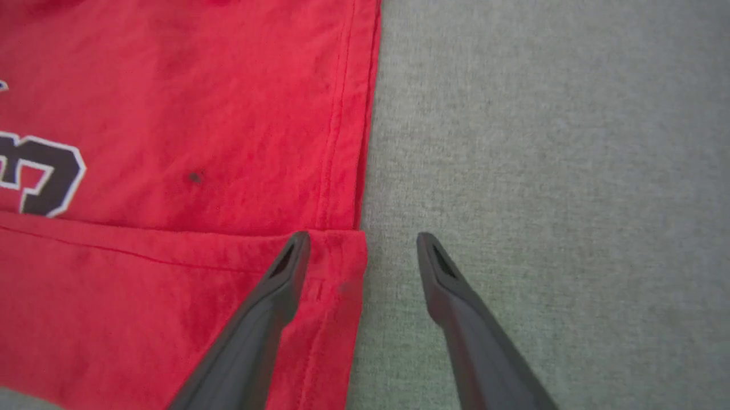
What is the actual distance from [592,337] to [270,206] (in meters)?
0.155

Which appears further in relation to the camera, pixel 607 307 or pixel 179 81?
pixel 179 81

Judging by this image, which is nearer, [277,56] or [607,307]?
[607,307]

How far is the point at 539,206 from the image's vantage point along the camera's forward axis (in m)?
0.134

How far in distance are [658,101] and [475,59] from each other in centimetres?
10.7

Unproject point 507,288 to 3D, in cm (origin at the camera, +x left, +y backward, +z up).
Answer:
(-6.4, -12.4, -3.8)

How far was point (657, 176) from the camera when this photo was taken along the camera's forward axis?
139 millimetres

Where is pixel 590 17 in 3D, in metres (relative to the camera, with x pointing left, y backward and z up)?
(-0.146, -0.172, 0.119)

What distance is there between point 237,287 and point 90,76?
0.163m

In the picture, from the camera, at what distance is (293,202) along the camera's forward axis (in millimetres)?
131

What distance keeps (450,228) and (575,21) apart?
0.162 meters

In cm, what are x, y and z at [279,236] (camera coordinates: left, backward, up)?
(3.7, -12.3, -1.4)

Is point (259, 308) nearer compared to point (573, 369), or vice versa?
point (259, 308)

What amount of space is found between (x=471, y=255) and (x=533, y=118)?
8.3 centimetres

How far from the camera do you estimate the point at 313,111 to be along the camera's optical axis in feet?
0.480

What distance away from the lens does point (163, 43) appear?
0.159m

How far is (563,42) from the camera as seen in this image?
16.4cm

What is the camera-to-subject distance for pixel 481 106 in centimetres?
14.9

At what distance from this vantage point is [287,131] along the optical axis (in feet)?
0.468

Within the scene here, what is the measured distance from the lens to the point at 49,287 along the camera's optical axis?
11.7cm

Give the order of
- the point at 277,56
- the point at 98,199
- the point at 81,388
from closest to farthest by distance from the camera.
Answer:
the point at 81,388 < the point at 98,199 < the point at 277,56

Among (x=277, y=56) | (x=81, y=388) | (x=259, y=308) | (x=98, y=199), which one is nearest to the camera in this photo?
(x=259, y=308)

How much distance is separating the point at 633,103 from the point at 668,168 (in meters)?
0.040
